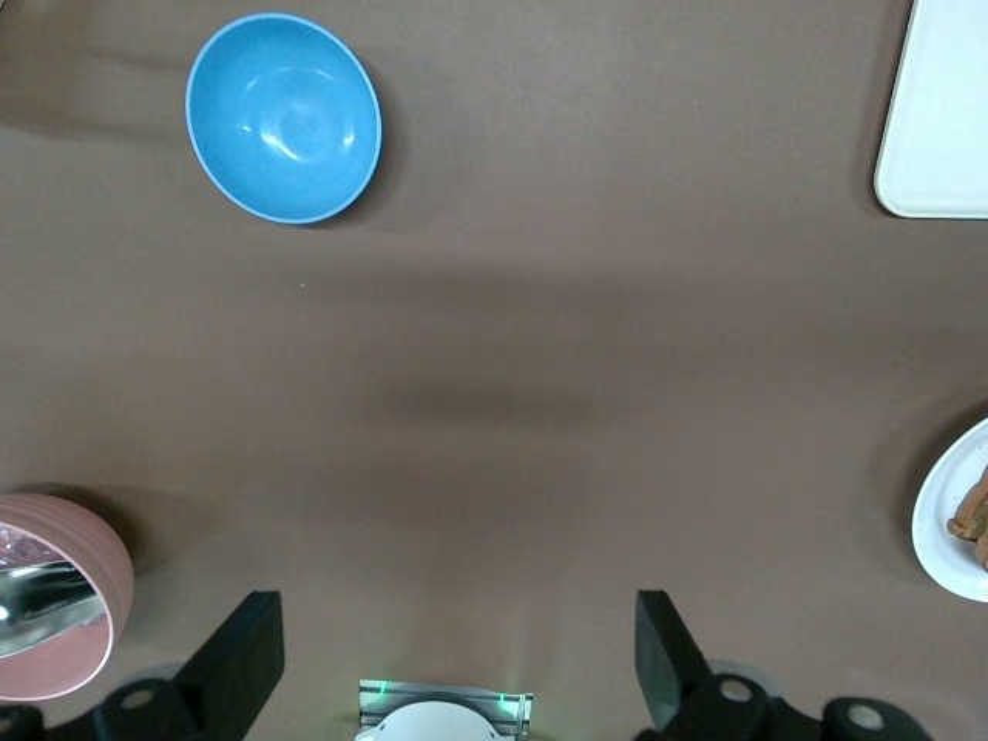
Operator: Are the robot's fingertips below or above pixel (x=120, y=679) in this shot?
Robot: The robot's fingertips appear above pixel (x=120, y=679) in the shot.
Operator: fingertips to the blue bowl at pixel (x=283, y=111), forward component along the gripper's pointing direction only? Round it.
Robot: 30 cm ahead.
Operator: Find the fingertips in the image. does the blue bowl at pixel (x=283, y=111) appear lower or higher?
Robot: The blue bowl at pixel (x=283, y=111) is higher in the image.
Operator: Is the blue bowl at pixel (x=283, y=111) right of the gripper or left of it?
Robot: Should be left.
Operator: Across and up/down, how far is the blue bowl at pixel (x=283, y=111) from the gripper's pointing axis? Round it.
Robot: The gripper should go 15 cm left and 23 cm up.
